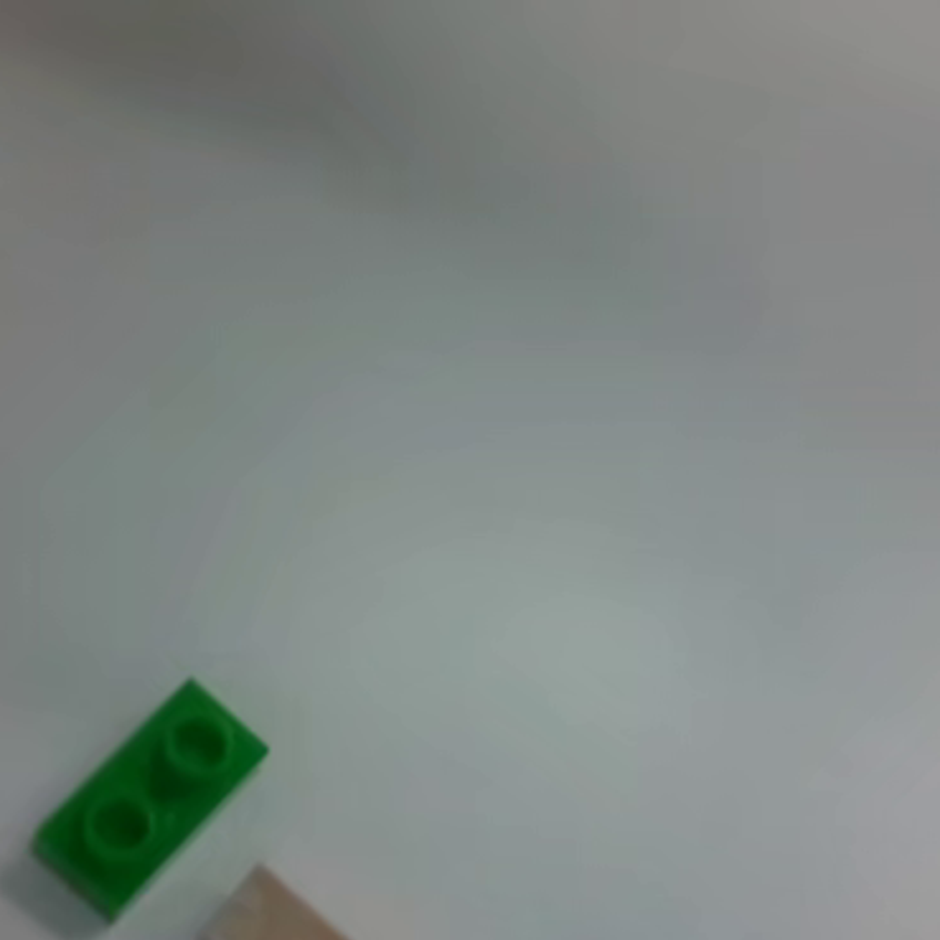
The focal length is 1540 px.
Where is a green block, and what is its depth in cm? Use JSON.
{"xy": [128, 819], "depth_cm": 20.2}
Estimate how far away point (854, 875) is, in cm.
22.8
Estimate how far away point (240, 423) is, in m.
0.238
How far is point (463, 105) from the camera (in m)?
0.273
